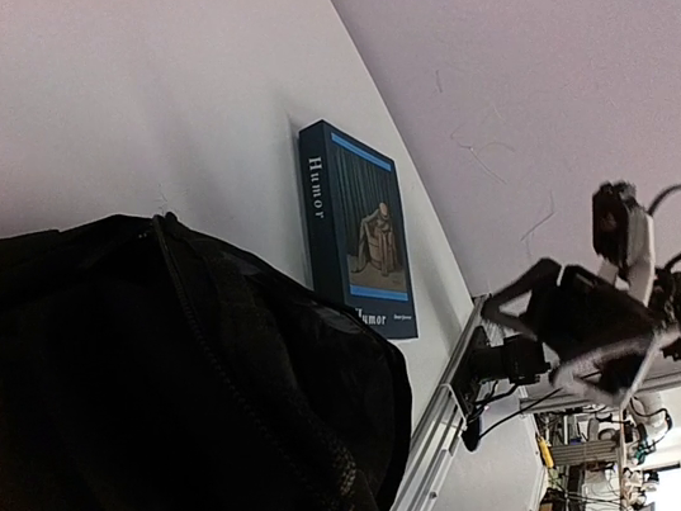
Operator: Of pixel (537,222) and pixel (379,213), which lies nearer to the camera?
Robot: Pixel (379,213).
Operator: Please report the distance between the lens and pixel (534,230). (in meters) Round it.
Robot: 0.79 m.
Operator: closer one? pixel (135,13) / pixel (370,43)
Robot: Pixel (135,13).
